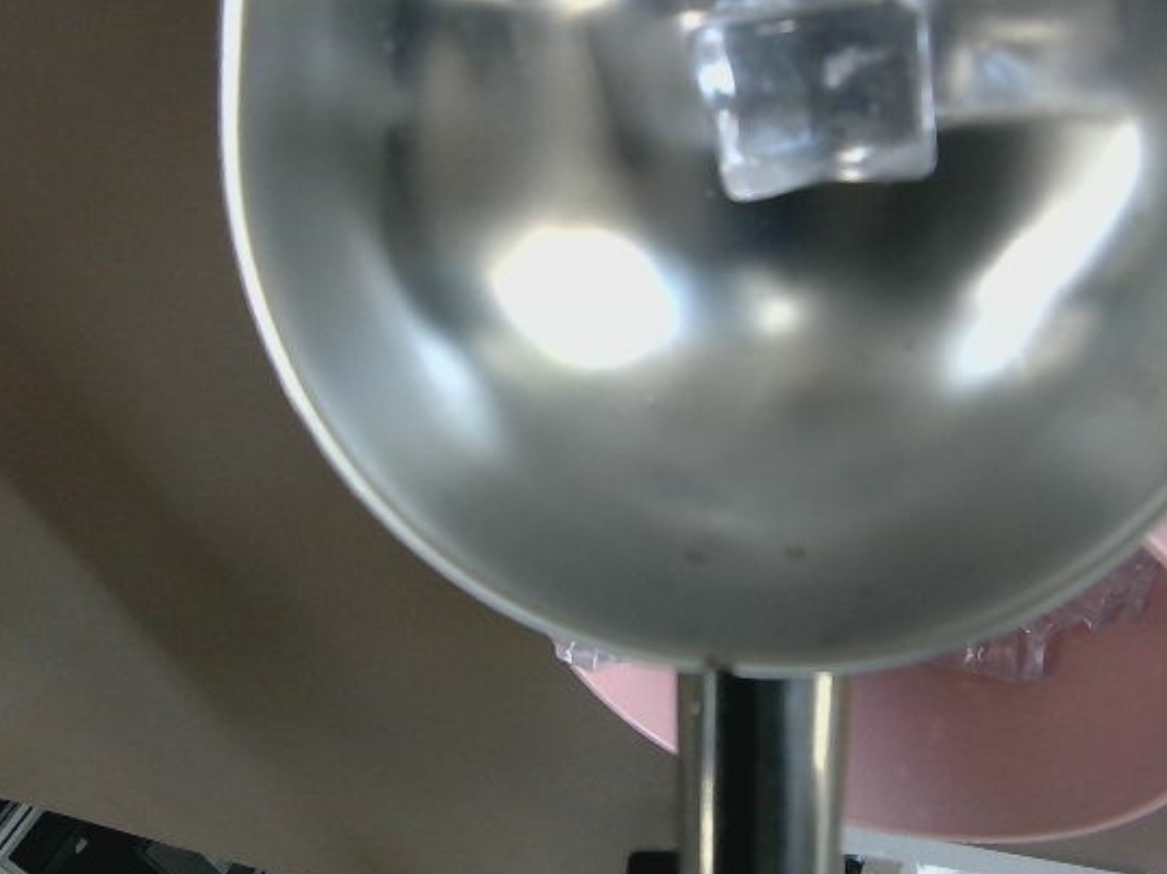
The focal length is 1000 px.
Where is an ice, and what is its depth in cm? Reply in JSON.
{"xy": [811, 70], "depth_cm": 11.2}
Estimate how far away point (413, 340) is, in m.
0.104
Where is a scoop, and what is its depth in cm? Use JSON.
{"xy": [792, 440], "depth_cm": 10.7}
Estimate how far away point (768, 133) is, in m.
0.114
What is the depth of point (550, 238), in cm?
11.2
